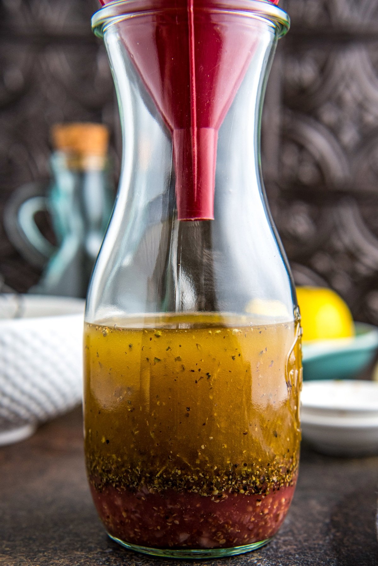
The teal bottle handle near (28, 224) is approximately 1.3 inches in width.
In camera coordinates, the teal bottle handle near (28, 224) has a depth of 25.2 inches.
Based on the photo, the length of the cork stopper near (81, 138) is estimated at 1.5 inches.
